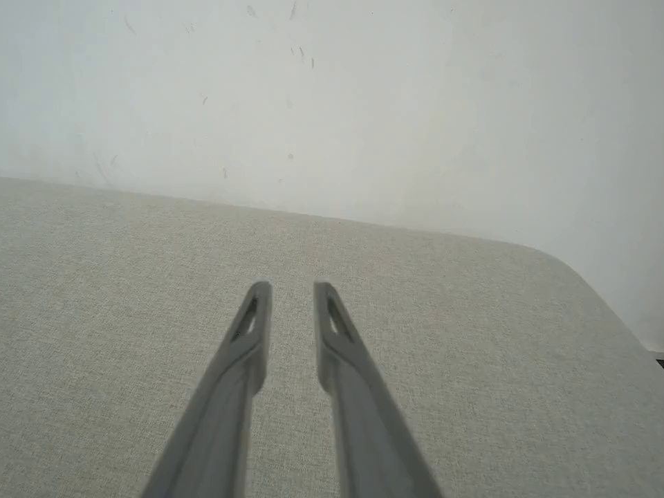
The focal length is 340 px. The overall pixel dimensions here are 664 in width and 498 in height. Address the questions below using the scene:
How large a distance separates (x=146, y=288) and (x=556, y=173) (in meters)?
0.639

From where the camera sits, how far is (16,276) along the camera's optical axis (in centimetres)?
29.3

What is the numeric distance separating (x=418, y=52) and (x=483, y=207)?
0.951 feet

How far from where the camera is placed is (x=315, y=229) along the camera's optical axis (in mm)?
463

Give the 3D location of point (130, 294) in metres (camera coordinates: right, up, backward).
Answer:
(-0.187, -0.043, -0.299)

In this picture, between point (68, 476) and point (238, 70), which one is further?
point (238, 70)

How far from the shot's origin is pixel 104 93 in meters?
0.555

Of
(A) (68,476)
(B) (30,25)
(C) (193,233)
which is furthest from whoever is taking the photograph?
(B) (30,25)

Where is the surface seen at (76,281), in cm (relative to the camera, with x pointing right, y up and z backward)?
(-24.4, -3.1, -30.1)

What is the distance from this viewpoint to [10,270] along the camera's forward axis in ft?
0.982

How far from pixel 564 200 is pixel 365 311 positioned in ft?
1.609

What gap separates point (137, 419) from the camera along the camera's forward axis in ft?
0.711

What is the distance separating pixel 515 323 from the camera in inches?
14.29

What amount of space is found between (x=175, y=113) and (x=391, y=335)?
20.50 inches

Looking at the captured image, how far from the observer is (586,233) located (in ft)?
2.166

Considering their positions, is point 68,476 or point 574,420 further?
point 574,420

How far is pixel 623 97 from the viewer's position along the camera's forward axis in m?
0.526

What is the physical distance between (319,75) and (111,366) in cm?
48.1

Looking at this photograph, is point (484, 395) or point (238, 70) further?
point (238, 70)

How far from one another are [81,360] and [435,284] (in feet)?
1.133

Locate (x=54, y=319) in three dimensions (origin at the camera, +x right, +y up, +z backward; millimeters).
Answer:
(-235, -60, -263)

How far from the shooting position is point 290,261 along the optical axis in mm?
385

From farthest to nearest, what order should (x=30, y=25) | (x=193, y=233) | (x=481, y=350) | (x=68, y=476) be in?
(x=30, y=25), (x=193, y=233), (x=481, y=350), (x=68, y=476)
